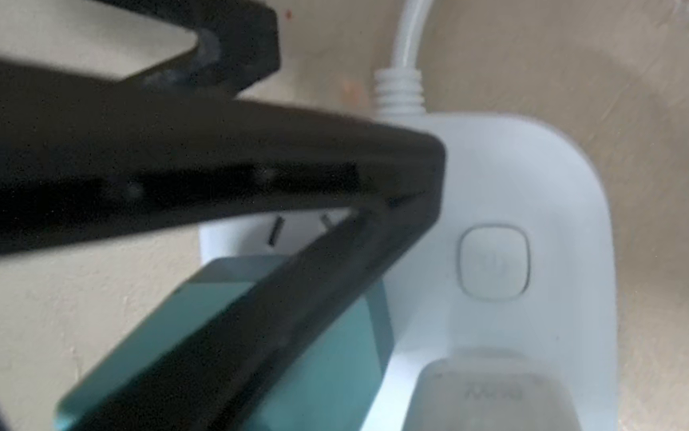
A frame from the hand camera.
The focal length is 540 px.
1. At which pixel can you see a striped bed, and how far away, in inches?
Can't see any striped bed
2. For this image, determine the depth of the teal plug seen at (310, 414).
3.3 in
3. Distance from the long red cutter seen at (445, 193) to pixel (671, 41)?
No long red cutter visible
